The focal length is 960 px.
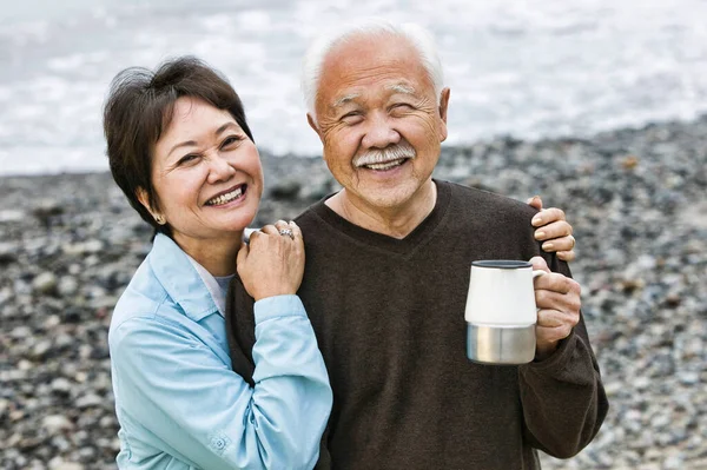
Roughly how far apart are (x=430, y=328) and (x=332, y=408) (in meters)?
0.37

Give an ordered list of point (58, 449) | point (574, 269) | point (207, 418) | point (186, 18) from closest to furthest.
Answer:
point (207, 418), point (58, 449), point (574, 269), point (186, 18)

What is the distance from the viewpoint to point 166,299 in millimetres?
2840

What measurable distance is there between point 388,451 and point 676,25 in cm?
2243

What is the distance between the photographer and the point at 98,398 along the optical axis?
20.9 feet

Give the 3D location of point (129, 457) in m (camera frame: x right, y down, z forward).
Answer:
(-0.70, 0.70, 3.00)

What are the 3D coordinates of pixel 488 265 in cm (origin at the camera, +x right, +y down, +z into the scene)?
(33, 8, 237)

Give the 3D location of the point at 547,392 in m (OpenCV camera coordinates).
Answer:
(0.54, 0.44, 2.68)

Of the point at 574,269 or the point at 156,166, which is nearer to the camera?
the point at 156,166

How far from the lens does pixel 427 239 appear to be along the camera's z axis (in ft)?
9.42

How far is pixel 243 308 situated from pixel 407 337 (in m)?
0.49

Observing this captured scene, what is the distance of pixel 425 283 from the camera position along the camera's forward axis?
2.83 meters

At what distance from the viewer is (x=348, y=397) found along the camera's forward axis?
282 cm

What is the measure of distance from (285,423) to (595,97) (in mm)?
15500

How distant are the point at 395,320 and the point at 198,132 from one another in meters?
0.81

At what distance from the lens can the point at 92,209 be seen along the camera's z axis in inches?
390

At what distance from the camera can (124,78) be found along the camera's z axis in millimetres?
3016

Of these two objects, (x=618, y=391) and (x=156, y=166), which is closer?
(x=156, y=166)

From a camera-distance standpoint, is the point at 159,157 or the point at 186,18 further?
the point at 186,18

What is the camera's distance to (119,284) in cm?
779

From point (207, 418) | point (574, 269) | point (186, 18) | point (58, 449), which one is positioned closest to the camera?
point (207, 418)

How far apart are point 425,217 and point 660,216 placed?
6653 mm

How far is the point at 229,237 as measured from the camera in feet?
9.95
